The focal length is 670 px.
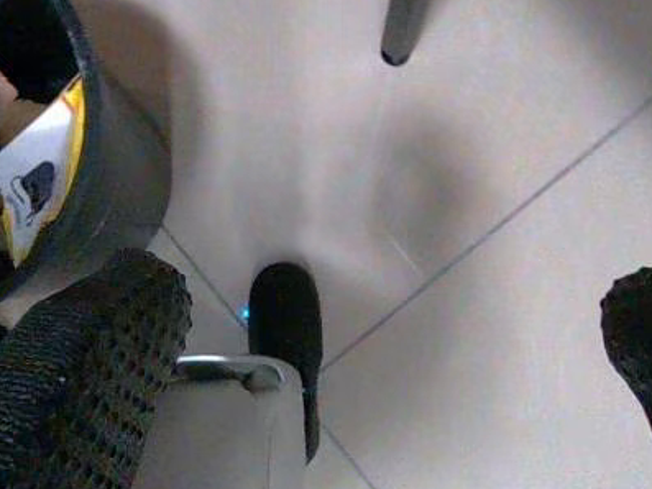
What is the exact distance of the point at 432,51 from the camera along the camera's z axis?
0.62m

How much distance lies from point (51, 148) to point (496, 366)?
42.6 centimetres

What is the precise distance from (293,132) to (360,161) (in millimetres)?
69

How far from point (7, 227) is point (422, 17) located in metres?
0.38

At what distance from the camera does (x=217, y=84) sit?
630 millimetres

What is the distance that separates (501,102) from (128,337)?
0.59m

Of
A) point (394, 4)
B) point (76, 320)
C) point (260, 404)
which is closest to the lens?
point (76, 320)

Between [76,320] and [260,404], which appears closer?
[76,320]

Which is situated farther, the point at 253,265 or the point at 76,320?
the point at 253,265

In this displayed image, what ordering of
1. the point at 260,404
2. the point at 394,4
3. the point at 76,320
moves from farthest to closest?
the point at 394,4 → the point at 260,404 → the point at 76,320

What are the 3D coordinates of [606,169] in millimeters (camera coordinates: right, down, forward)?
(267, -71, 620)

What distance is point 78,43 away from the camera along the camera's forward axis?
0.43 meters

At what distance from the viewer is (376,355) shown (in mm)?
625

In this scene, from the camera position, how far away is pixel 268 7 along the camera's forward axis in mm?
628

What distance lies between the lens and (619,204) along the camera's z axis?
2.033ft

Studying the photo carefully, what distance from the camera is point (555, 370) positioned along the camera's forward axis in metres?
0.62

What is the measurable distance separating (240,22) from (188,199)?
176 mm

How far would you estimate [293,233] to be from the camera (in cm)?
62.7

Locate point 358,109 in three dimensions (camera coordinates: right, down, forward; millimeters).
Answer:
(31, -128, 625)

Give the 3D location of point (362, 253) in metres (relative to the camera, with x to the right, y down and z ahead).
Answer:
(0.034, 0.009, 0.624)

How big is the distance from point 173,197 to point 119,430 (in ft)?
1.86

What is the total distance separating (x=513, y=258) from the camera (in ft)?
2.04
